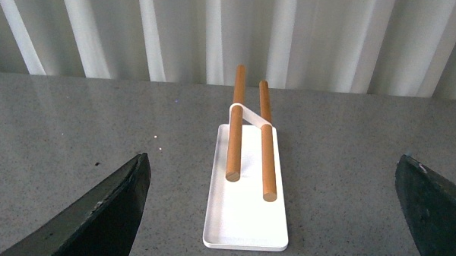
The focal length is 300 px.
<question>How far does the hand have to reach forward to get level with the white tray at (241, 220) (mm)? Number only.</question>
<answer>188</answer>
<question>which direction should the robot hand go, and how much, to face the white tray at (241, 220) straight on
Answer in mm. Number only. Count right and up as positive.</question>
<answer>[-10, -261]</answer>
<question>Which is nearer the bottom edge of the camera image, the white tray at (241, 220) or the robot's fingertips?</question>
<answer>the white tray at (241, 220)</answer>
